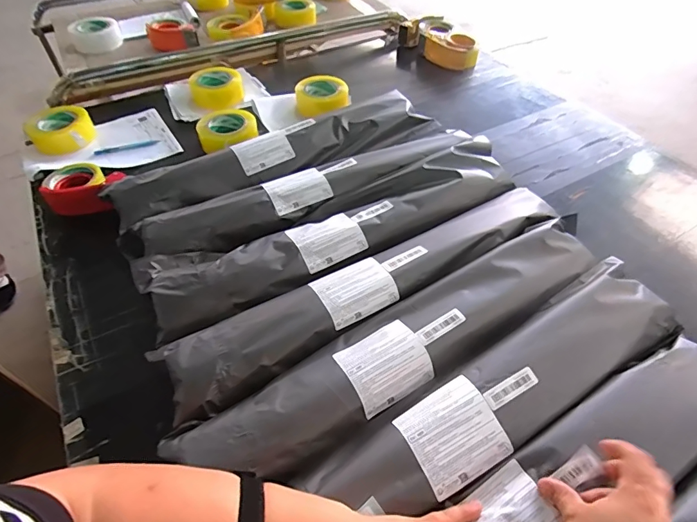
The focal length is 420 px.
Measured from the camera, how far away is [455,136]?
0.789 metres

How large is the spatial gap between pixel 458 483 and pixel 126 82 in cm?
120.6

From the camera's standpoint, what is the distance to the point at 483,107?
103.3 centimetres

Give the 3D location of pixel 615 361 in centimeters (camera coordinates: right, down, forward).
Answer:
(32.1, 12.1, 50.6)

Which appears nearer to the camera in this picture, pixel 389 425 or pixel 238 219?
pixel 389 425

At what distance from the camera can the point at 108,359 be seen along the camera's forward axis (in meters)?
0.597

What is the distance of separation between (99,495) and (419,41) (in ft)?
4.234

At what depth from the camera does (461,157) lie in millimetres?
731

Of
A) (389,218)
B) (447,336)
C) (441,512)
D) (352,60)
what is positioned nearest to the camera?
(441,512)

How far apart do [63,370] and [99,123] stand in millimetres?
692

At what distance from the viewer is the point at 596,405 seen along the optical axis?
1.536 feet

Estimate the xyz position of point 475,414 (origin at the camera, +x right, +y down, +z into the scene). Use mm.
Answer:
(137, 165, 452)

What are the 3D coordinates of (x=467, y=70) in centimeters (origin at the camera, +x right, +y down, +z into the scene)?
(32.8, -52.8, 116.2)

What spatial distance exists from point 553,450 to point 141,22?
148.5 cm

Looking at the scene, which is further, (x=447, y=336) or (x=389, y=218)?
(x=389, y=218)

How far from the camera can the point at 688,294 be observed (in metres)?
0.659

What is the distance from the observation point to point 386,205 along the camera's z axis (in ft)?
2.186

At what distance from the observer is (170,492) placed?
32.1 cm

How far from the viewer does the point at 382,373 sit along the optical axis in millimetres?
487

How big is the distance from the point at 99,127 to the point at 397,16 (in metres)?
0.921

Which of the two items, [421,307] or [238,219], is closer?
[421,307]

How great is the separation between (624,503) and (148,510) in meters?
0.375

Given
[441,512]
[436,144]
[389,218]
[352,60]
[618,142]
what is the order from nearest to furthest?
1. [441,512]
2. [389,218]
3. [436,144]
4. [618,142]
5. [352,60]
